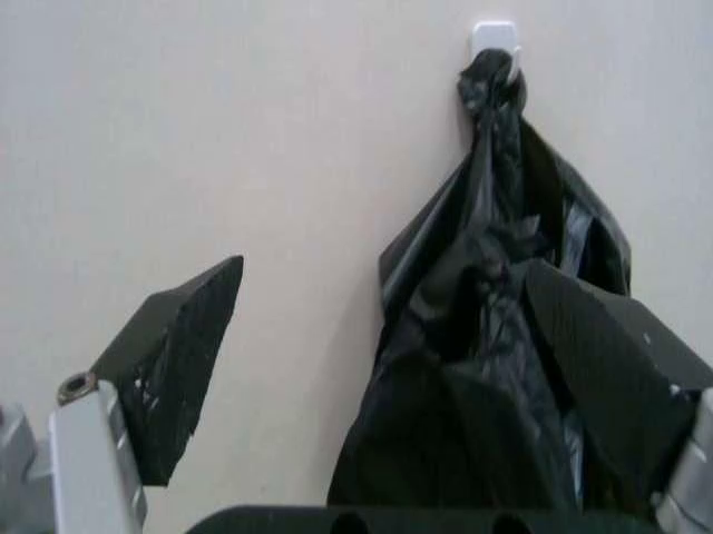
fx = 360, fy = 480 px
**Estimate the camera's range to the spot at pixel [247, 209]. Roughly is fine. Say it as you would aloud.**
thirty-three centimetres

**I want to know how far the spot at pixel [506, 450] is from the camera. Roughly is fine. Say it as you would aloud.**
twenty-five centimetres

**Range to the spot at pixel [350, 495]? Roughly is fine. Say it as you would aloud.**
thirty-five centimetres

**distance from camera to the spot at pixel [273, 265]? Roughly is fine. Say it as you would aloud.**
thirty-four centimetres

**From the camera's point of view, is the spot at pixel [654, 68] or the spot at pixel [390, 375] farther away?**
the spot at pixel [654, 68]

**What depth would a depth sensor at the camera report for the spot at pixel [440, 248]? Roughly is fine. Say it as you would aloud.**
thirty-three centimetres

